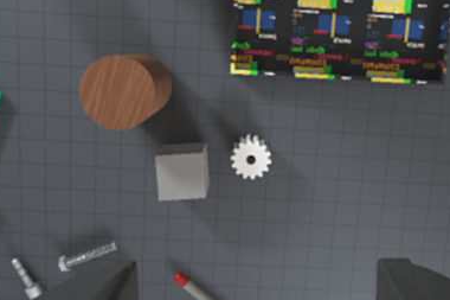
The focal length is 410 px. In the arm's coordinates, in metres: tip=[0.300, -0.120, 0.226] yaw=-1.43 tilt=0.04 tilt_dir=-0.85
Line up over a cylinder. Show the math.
Cylinder: pixel (124, 90)
Where the gripper would land: (246, 129)
Offset right in the image ≈ -0.087 m
Offset up in the image ≈ 0.044 m
Image right, in the arm's axes = (cos(yaw), sin(yaw)) = (cos(-1.43), sin(-1.43)) = (0.140, -0.990)
Image up, in the arm's axes = (-sin(yaw), cos(yaw)) = (0.990, 0.140)
Move = offset right × image right + offset up × image up = -0.087 × (0.140, -0.990) + 0.044 × (0.990, 0.140) = (0.031, 0.092) m
Target = tip + move = (0.300, -0.120) + (0.031, 0.092) = (0.331, -0.028) m
Length of the move = √(0.031² + 0.092²) = 0.097 m
Lined up already (within 0.02 m)? 0.097 ≥ 0.02, so no
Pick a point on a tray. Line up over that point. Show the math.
Tray: pixel (351, 8)
Where the gripper would land: (246, 129)
Offset right in the image ≈ 0.093 m
Offset up in the image ≈ 0.106 m
Image right, in the arm's axes = (cos(yaw), sin(yaw)) = (cos(-1.43), sin(-1.43)) = (0.140, -0.990)
Image up, in the arm's axes = (-sin(yaw), cos(yaw)) = (0.990, 0.140)
Move = offset right × image right + offset up × image up = 0.093 × (0.140, -0.990) + 0.106 × (0.990, 0.140) = (0.118, -0.077) m
Target = tip + move = (0.300, -0.120) + (0.118, -0.077) = (0.418, -0.197) m
Length of the move = √(0.118² + (-0.077)²) = 0.141 m
Lined up already (within 0.02 m)? 0.141 ≥ 0.02, so no
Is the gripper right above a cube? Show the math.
Cube: pixel (182, 171)
Where the gripper would land: (246, 129)
Offset right in the image ≈ -0.052 m
Offset up in the image ≈ -0.026 m
Image right, in the arm's axes = (cos(yaw), sin(yaw)) = (cos(-1.43), sin(-1.43)) = (0.140, -0.990)
Image up, in the arm's axes = (-sin(yaw), cos(yaw)) = (0.990, 0.140)
Move = offset right × image right + offset up × image up = -0.052 × (0.140, -0.990) + (-0.026) × (0.990, 0.140) = (-0.033, 0.048) m
Target = tip + move = (0.300, -0.120) + (-0.033, 0.048) = (0.267, -0.072) m
Length of the move = √((-0.033)² + 0.048²) = 0.058 m
Lined up (within 0.02 m)? 0.058 ≥ 0.02, so no
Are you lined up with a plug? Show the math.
Plug: pixel (27, 280)
Where the gripper would land: (246, 129)
Offset right in the image ≈ -0.201 m
Offset up in the image ≈ -0.134 m
Image right, in the arm's axes = (cos(yaw), sin(yaw)) = (cos(-1.43), sin(-1.43)) = (0.140, -0.990)
Image up, in the arm's axes = (-sin(yaw), cos(yaw)) = (0.990, 0.140)
Move = offset right × image right + offset up × image up = -0.201 × (0.140, -0.990) + (-0.134) × (0.990, 0.140) = (-0.161, 0.180) m
Target = tip + move = (0.300, -0.120) + (-0.161, 0.180) = (0.139, 0.060) m
Length of the move = √((-0.161)² + 0.180²) = 0.241 m
Lined up (within 0.02 m)? 0.241 ≥ 0.02, so no
